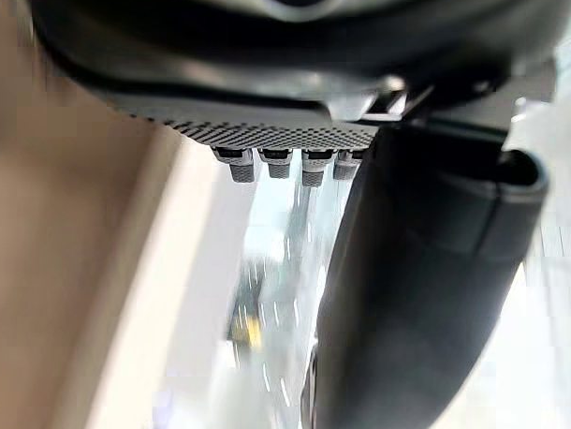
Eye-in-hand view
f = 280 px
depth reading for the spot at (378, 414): 5.9 centimeters.
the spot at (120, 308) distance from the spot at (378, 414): 17.7 centimeters.
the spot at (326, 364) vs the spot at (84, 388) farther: The spot at (84, 388).
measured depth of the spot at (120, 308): 18.2 centimeters.
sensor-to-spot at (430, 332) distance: 5.0 centimeters.
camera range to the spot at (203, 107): 5.6 centimeters.
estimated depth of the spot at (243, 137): 8.0 centimeters.
